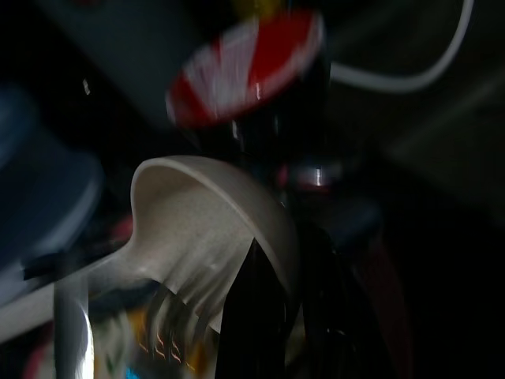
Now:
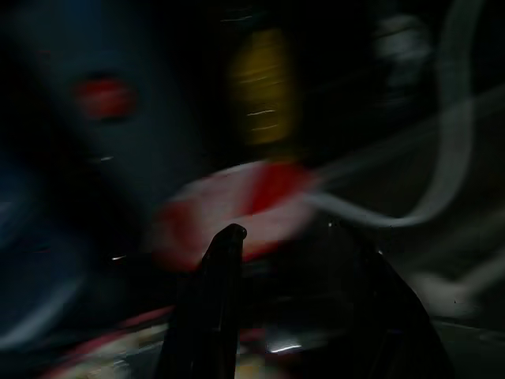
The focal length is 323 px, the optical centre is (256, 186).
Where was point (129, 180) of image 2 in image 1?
[125, 67]
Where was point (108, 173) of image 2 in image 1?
[101, 63]
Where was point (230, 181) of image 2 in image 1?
[231, 44]
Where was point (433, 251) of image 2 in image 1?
[448, 108]
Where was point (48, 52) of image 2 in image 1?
out of view
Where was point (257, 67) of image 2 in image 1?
out of view
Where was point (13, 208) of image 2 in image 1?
[15, 108]
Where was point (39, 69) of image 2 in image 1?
out of view
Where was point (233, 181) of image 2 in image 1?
[234, 44]
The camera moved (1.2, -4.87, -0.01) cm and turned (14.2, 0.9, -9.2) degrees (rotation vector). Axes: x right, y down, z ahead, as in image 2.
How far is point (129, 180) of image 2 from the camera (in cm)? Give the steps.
Same point in image 1: (125, 67)
Lens distortion: small
Without the rotation = (125, 67) rotated by (-14.2, -0.9, 9.2) degrees = (141, 133)
Disparity in y = 133 − 180 = -47 px
Pixels from centre = 133 − 186 = -53 px
Depth = (focal length × move down − pixels from centre × move ahead) / disparity = (323 × (-4.87) − (-53) × (-0.01)) / (-47) = (-1573.01 − 0.53) / (-47) = -1573.54 / (-47) = 33.5 cm
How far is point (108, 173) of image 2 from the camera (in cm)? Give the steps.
Same point in image 1: (101, 63)
Lens distortion: small
Without the rotation = (101, 63) rotated by (-14.2, -0.9, 9.2) degrees = (120, 126)
Disparity in y = 126 − 173 = -47 px
Pixels from centre = 126 − 186 = -60 px
Depth = (focal length × move down − pixels from centre × move ahead) / disparity = (323 × (-4.87) − (-60) × (-0.01)) / (-47) = (-1573.01 − 0.6) / (-47) = -1573.61 / (-47) = 33.5 cm
